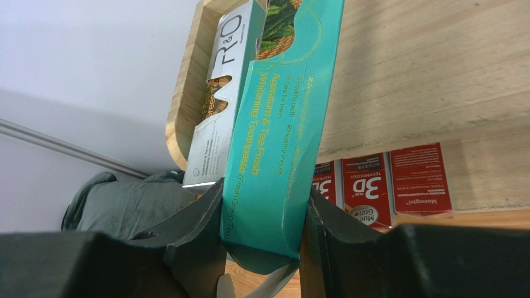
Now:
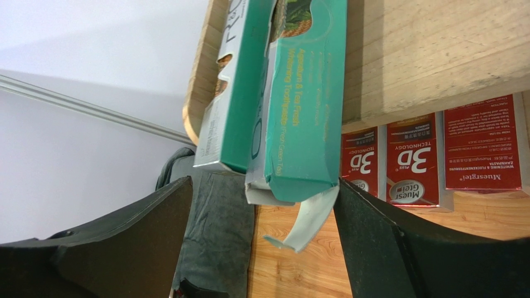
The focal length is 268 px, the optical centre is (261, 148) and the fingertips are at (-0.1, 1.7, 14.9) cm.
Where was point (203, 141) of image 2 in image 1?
[196, 160]
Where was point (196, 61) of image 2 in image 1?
[182, 78]
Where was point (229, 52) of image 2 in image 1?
[227, 74]
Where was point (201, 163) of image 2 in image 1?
[194, 183]
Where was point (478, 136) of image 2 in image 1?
[418, 168]
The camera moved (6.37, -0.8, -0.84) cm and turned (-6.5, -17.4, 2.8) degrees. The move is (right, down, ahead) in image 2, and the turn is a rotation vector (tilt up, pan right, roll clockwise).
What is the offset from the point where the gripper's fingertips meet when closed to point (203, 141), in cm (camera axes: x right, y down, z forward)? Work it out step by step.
In image 1: (196, 160)
Lens distortion: small
With the camera's turn undone = (196, 160) rotated by (6.5, 17.4, -2.8) degrees = (279, 131)
Parallax in x = 279 - 203 = 76 px
Pixels from centre = 279 - 261 = 18 px
Depth = (focal length × move right - pixels from centre × move ahead) / parallax = (268 × 6.37 - 18 × (-0.84)) / 76 = (1707.16 - (-15.12)) / 76 = 1722.28 / 76 = 22.7 cm
Right of the camera = (x - centre x) × depth / focal length = (203 - 261) × 22.7 / 268 = -4.9 cm
Down from the camera = (y - centre y) × depth / focal length = (141 - 148) × 22.7 / 268 = -0.6 cm
From the fingertips = (right, down, depth) - fingertips = (-4.9, -0.6, 22.7) - (-0.1, 1.7, 14.9) = (-4.8, -2.3, 7.8) cm
Would closing now pinch that exact spot? no
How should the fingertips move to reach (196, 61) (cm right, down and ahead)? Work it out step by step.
In image 1: (182, 78)
Lens distortion: small
With the camera's turn undone = (182, 78) rotated by (6.5, 17.4, -2.8) degrees = (260, 50)
Parallax in x = 260 - 196 = 64 px
Pixels from centre = 260 - 261 = -1 px
Depth = (focal length × move right - pixels from centre × move ahead) / parallax = (268 × 6.37 - (-1) × (-0.84)) / 64 = (1707.16 - 0.84) / 64 = 1706.32 / 64 = 26.7 cm
Right of the camera = (x - centre x) × depth / focal length = (196 - 261) × 26.7 / 268 = -6.5 cm
Down from the camera = (y - centre y) × depth / focal length = (61 - 148) × 26.7 / 268 = -8.7 cm
From the fingertips = (right, down, depth) - fingertips = (-6.5, -8.7, 26.7) - (-0.1, 1.7, 14.9) = (-6.4, -10.4, 11.8) cm
Would closing now pinch that exact spot? no
